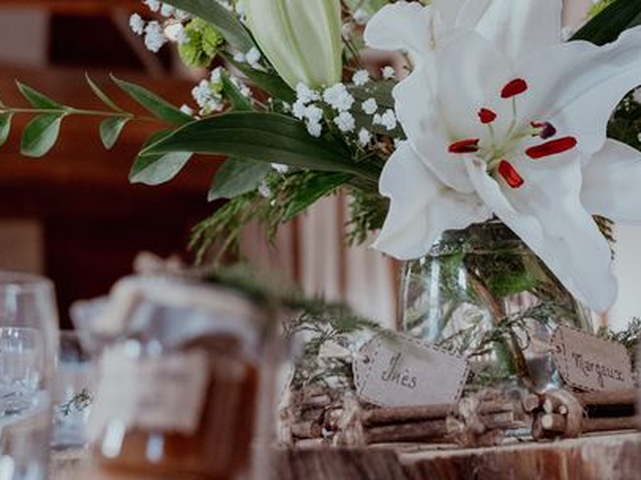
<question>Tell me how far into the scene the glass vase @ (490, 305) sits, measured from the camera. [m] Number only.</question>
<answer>0.902</answer>
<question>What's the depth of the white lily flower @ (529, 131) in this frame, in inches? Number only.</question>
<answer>34.3</answer>
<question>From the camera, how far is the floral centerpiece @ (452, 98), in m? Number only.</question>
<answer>0.846</answer>
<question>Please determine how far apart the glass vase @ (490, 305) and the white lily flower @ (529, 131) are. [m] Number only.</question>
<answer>0.097</answer>
